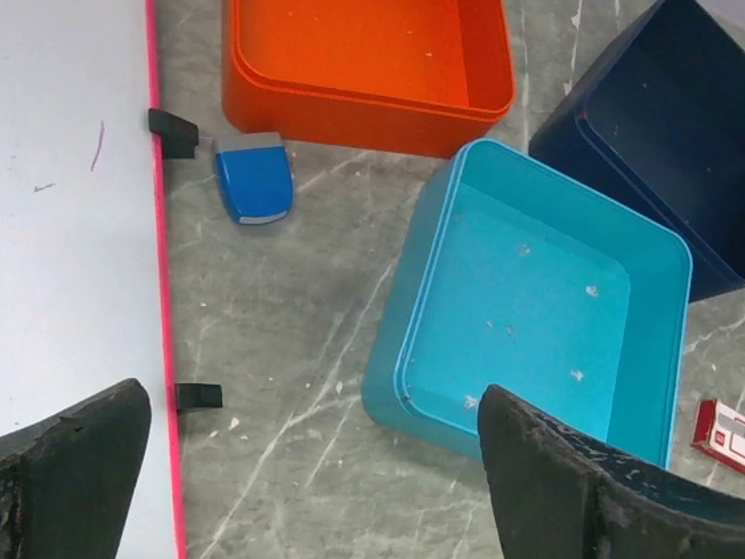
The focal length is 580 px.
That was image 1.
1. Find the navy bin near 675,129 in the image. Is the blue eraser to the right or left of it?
left
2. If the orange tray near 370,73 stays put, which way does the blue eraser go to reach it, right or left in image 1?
right
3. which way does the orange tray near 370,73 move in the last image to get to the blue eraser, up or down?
down
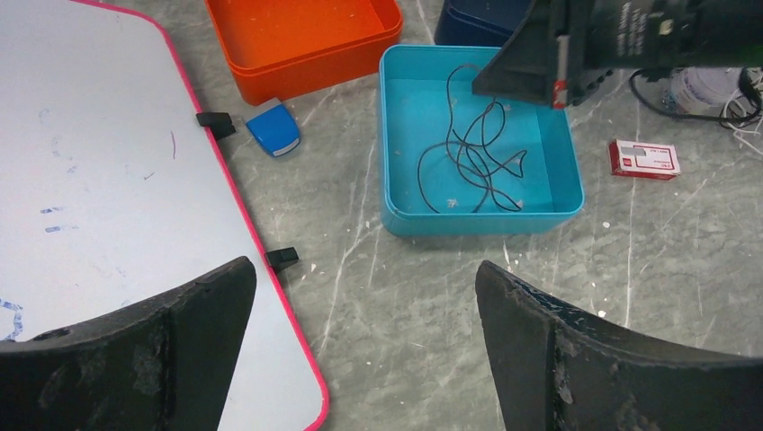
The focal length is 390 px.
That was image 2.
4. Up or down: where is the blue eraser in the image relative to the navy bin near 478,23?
down
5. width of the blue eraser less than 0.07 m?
yes
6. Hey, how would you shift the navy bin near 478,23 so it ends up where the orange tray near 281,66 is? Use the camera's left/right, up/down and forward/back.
left: 0.199 m, then down: 0.060 m, then back: 0.033 m
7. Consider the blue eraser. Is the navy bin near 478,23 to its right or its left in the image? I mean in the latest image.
right
